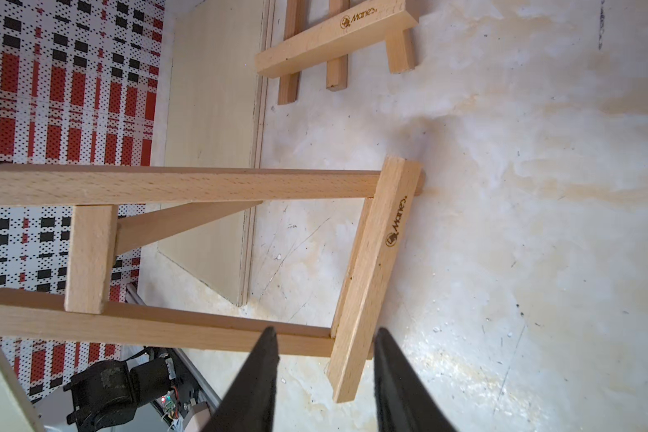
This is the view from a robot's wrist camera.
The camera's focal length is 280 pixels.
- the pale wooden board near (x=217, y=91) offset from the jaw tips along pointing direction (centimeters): 40.4
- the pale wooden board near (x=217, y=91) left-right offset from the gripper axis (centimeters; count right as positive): -16.7
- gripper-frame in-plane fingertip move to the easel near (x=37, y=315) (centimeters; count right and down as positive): [-16.0, 4.2]
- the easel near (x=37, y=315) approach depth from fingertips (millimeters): 47
